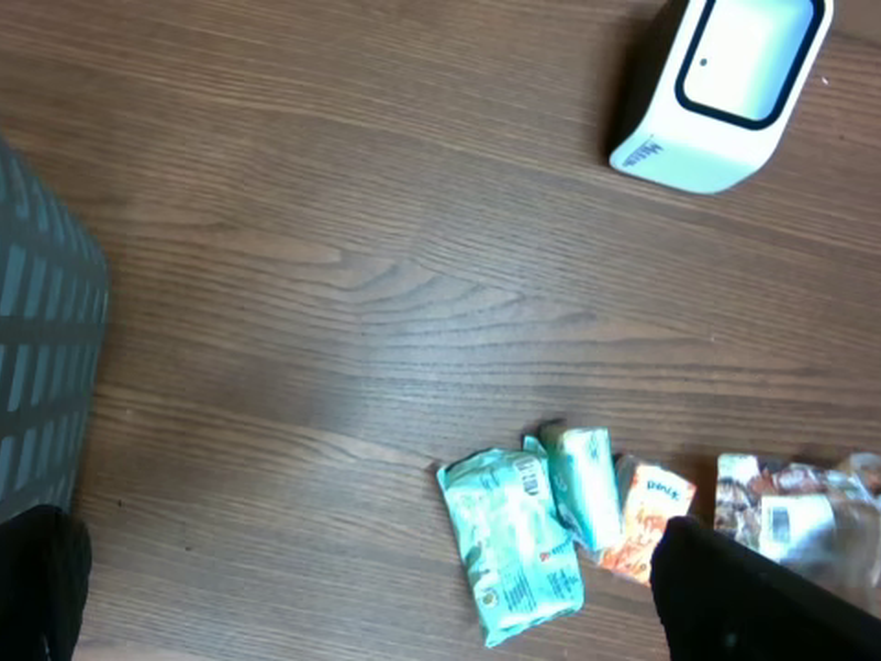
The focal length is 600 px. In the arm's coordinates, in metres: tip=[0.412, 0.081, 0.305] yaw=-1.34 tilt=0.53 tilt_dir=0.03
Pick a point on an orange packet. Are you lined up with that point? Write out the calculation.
Orange packet: pixel (657, 492)
Where the gripper would land: (309, 408)
Gap right in the picture ≈ 0.231 m
Gap up in the picture ≈ -0.053 m
Picture right, in the arm's axes = (cos(yaw), sin(yaw)) = (cos(-1.34), sin(-1.34)) = (0.229, -0.973)
Picture up, in the arm's axes = (-sin(yaw), cos(yaw)) = (0.973, 0.229)
Move = gap right × picture right + gap up × picture up = 0.231 × (0.229, -0.973) + (-0.053) × (0.973, 0.229) = (0.001, -0.237) m
New position = tip + move = (0.412, 0.081) + (0.001, -0.237) = (0.413, -0.156) m
Distance to move = √(0.001² + (-0.237)²) = 0.237 m
Lined up (within 0.02 m)? 0.237 ≥ 0.02, so no
